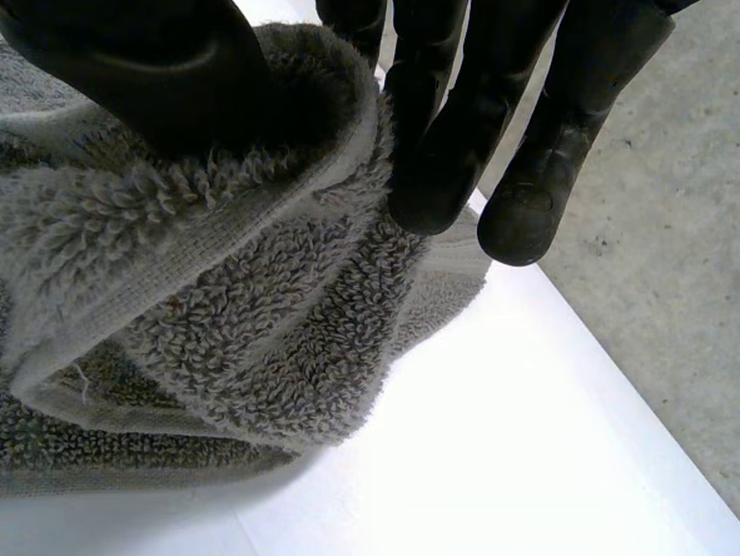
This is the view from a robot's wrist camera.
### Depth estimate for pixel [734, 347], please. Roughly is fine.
About 54 cm.

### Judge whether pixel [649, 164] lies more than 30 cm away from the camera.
yep

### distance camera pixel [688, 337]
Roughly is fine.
It's 56 cm away.

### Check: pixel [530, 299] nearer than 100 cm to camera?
yep

